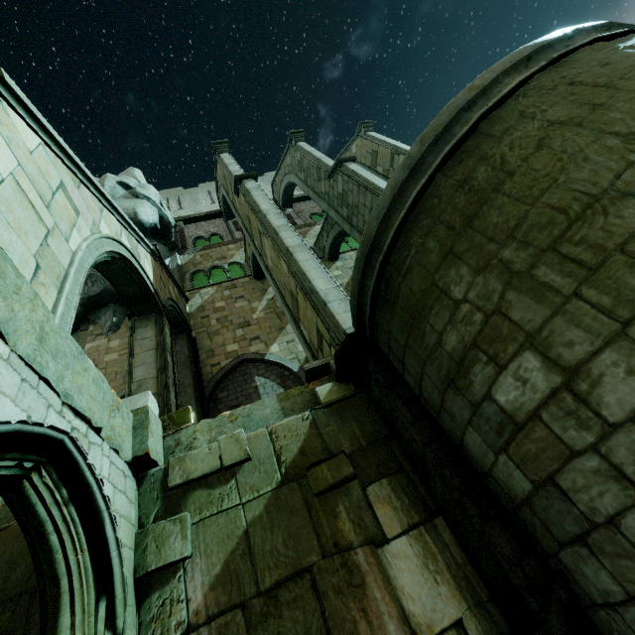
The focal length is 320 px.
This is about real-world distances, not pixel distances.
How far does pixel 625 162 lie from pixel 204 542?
538 cm

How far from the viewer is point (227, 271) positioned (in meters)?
17.6

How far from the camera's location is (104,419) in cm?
363

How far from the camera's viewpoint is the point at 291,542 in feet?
12.0

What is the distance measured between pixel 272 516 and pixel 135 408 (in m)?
2.60

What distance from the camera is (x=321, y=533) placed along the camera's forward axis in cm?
372

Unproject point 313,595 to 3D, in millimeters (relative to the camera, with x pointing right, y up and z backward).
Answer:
(-47, -2900, -3309)

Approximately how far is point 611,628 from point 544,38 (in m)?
5.58

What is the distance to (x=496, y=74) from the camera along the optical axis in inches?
134

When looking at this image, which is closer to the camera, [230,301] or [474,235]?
[474,235]

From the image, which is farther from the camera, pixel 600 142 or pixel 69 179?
pixel 69 179

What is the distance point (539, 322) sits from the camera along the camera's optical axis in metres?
2.53

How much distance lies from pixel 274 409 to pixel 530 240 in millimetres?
4119

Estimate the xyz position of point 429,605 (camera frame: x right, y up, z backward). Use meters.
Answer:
(1.13, -2.92, -3.22)

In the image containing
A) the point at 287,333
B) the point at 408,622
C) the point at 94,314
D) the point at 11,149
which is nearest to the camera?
the point at 408,622

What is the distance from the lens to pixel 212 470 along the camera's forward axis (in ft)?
13.8

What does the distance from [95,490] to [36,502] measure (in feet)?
1.63

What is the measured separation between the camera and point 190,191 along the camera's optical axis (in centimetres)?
3069

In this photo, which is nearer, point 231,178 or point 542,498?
point 542,498

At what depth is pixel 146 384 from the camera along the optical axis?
6.87 meters

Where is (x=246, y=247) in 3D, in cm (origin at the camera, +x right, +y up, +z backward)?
(-362, 357, -1622)

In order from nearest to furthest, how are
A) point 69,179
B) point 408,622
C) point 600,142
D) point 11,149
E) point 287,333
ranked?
1. point 600,142
2. point 408,622
3. point 11,149
4. point 69,179
5. point 287,333

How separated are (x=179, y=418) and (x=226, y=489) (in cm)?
152
